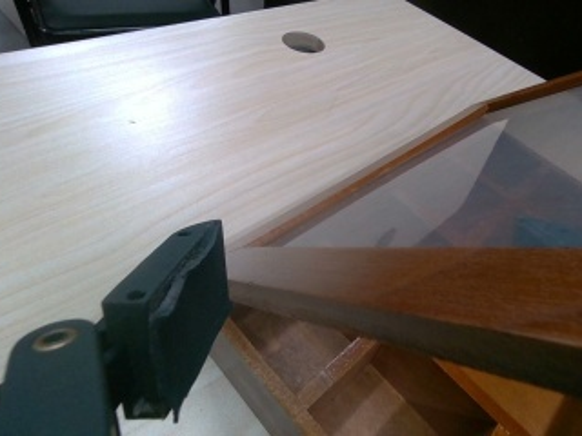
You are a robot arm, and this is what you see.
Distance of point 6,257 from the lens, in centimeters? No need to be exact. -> 23
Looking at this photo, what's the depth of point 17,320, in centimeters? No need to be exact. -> 21
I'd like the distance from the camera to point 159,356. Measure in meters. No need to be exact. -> 0.07
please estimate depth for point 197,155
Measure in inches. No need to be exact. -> 12
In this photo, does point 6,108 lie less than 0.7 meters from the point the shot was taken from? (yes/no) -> Yes
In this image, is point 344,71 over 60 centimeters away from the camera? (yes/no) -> No
